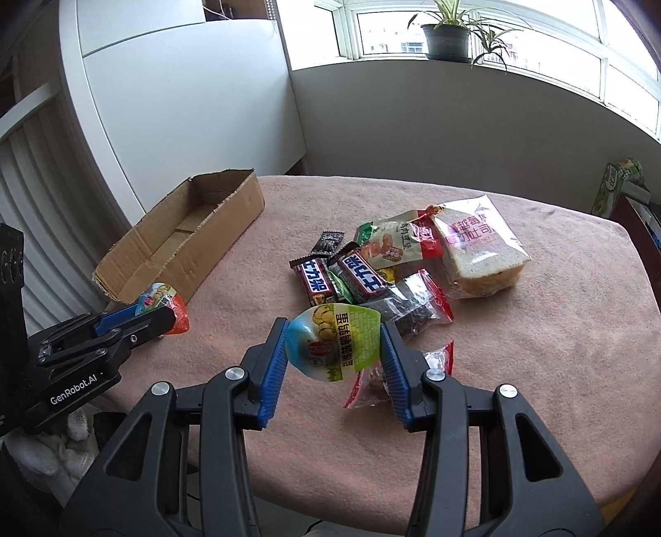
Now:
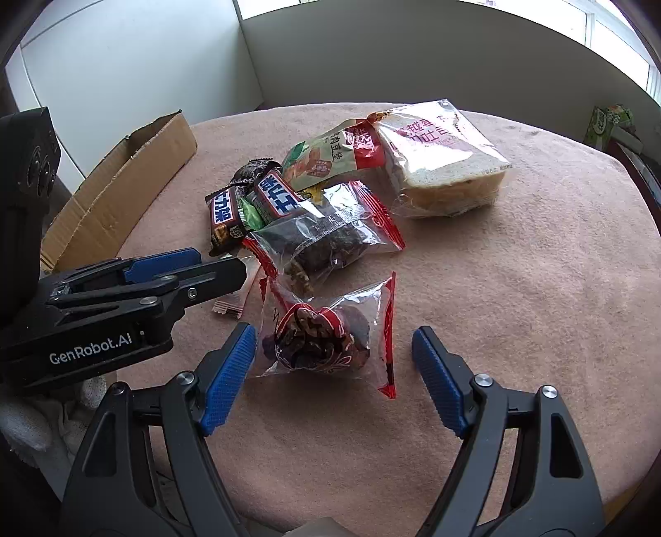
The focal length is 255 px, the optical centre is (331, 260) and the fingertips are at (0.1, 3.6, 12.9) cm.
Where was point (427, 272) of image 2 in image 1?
[468, 337]
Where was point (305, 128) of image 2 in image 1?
[367, 205]
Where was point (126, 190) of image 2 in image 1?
[206, 239]
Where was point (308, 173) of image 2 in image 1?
[383, 256]
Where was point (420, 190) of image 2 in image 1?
[467, 280]
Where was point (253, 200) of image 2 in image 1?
[339, 274]
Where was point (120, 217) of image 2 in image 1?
[199, 264]
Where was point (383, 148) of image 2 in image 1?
[441, 242]
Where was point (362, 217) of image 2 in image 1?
[430, 300]
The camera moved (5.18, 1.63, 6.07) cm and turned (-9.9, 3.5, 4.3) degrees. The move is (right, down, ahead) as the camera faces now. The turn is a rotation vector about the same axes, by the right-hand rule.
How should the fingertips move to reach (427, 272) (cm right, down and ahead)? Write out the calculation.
Match in image 1: (468, 337)
Lens distortion: too large to triangulate
Depth: about 14.1 cm
Right of the camera: about 5.6 cm
Down from the camera: about 0.7 cm
From the fingertips = (right, down, depth) - fingertips = (5.6, 0.7, 14.1) - (0.1, 3.6, 12.9) = (5.5, -2.9, 1.2) cm
Would closing now pinch that exact spot? no
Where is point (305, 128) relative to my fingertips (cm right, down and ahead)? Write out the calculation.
Match in image 1: (367, 205)
Lens distortion: too large to triangulate
Depth: about 26.5 cm
Right of the camera: about -3.1 cm
Down from the camera: about -15.3 cm
From the fingertips = (right, down, depth) - fingertips = (-3.1, -15.3, 26.5) - (0.1, 3.6, 12.9) = (-3.2, -18.9, 13.6) cm
Would closing now pinch that exact spot? no
